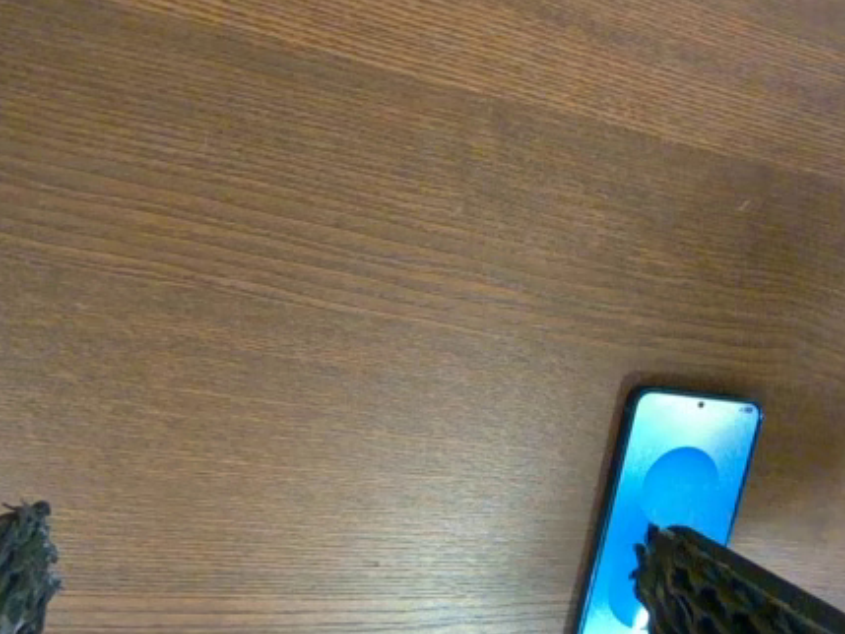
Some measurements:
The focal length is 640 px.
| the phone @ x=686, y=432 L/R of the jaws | right |
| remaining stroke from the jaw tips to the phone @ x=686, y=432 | 194 mm |
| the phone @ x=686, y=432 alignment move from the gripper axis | right: 166 mm and down: 116 mm |
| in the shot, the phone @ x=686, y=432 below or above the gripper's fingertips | above |
